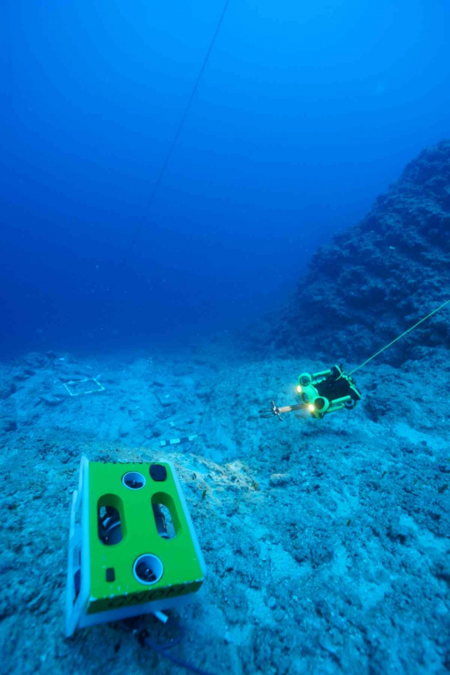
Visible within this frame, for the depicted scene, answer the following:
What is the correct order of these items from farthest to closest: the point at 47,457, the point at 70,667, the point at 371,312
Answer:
the point at 371,312
the point at 47,457
the point at 70,667

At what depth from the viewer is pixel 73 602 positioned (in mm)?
2064

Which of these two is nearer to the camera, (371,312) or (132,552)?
(132,552)

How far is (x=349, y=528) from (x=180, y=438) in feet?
21.3

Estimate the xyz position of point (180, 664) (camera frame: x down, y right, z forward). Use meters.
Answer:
(2.52, -0.34, 2.16)

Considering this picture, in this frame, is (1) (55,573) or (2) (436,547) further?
(2) (436,547)

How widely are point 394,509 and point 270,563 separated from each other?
185 centimetres

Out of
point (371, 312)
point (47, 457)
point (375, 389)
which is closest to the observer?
point (47, 457)

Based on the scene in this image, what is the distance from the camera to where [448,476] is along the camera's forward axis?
428cm

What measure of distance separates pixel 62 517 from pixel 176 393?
11372mm

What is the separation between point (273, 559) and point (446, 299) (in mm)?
10588

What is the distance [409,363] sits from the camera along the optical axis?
841 cm

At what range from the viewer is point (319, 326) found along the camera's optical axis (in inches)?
586

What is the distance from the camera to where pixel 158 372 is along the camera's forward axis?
58.8 feet

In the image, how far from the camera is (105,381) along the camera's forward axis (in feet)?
54.1

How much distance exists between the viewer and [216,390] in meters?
10.9

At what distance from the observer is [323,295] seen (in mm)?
15062

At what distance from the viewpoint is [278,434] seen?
671 centimetres

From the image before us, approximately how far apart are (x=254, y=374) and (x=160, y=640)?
8.35 metres

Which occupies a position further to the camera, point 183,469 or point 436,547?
point 183,469

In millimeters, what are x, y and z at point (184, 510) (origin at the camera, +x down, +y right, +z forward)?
(1628, -377, 2635)

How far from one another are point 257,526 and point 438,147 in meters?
21.3

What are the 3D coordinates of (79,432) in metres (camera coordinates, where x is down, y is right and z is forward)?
(2.57, -3.91, 7.56)
